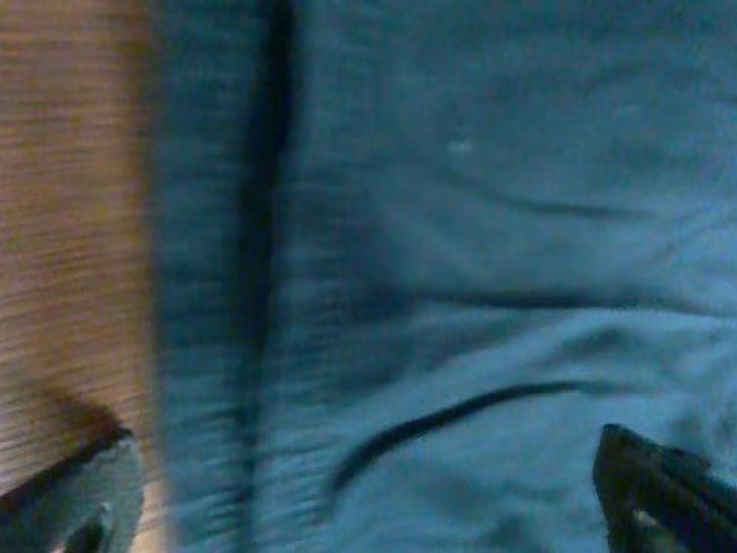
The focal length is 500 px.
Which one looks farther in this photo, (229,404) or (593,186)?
(593,186)

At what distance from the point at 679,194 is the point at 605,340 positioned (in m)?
0.052

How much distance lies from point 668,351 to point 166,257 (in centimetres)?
16.0

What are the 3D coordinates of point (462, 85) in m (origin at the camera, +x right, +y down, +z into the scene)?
(0.022, -0.044, 0.115)

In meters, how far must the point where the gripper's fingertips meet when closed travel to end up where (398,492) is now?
0.039

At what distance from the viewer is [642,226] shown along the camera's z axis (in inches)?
5.90

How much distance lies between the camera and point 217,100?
0.093 m

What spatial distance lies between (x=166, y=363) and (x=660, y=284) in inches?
5.82

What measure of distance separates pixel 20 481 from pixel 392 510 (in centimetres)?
8.2

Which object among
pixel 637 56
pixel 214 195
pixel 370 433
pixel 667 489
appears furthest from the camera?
pixel 637 56

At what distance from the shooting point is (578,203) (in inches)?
5.38

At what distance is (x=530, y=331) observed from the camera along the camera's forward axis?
0.136m

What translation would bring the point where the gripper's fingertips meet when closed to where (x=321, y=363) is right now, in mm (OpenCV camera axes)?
(-10, -15, 16)

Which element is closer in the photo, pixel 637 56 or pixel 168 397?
pixel 168 397

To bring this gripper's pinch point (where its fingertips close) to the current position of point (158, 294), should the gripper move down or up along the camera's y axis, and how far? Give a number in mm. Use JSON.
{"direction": "up", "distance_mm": 31}

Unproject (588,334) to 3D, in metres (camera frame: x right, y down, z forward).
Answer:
(0.065, 0.017, 0.147)

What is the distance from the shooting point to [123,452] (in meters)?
0.090

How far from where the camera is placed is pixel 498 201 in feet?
0.409

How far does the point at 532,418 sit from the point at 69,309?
4.70 inches

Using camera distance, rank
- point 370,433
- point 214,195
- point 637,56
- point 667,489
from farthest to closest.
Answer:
point 637,56
point 370,433
point 214,195
point 667,489

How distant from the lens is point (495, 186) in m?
0.124

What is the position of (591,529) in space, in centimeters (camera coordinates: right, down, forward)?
(7.5, 8.5, 16.6)

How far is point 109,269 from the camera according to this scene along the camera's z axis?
0.297ft

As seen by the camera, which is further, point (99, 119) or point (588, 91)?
point (588, 91)

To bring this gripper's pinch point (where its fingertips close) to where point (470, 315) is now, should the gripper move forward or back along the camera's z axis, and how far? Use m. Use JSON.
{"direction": "forward", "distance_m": 0.032}

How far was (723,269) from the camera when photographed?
173 millimetres
